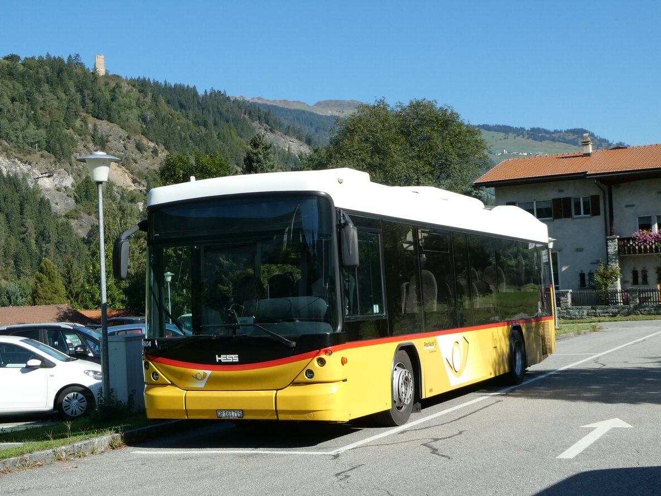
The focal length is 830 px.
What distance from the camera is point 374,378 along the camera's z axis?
9555mm

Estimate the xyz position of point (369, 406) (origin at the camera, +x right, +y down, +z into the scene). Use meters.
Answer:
(0.44, 1.79, 9.38)

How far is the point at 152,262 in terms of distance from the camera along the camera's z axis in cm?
964

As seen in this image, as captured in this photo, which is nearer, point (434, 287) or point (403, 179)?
point (434, 287)

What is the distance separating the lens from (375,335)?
9656 mm

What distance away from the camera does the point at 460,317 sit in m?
12.5

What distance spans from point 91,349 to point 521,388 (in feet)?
27.5

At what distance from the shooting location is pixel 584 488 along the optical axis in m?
6.50

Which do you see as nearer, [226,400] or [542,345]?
[226,400]

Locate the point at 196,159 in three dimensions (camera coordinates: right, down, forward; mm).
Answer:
(-10168, -6694, 63090)

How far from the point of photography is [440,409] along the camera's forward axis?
12.0m

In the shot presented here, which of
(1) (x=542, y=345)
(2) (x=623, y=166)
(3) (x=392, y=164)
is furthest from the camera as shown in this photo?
(3) (x=392, y=164)

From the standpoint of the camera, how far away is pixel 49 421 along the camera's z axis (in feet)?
45.3

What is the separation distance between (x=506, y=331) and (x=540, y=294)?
8.93 feet

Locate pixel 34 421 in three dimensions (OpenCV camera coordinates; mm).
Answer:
(-5041, 2948, 14162)

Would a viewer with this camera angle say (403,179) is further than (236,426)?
Yes

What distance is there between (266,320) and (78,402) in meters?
6.38

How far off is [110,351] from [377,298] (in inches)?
201

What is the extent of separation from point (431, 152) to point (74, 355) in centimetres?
5887

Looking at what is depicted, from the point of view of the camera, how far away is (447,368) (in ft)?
38.7

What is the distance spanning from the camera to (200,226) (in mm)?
9406

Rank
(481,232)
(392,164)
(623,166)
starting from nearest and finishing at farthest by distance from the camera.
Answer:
(481,232), (623,166), (392,164)

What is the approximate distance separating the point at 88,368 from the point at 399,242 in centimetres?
643
